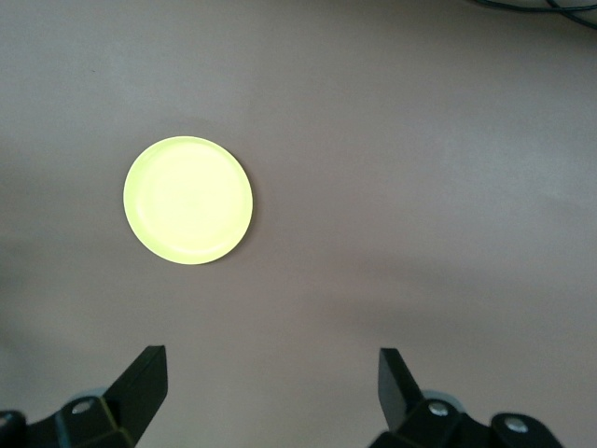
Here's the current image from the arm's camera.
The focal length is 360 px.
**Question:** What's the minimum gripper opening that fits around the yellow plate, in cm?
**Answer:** 18.5 cm.

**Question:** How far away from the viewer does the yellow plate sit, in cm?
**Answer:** 52.2 cm.

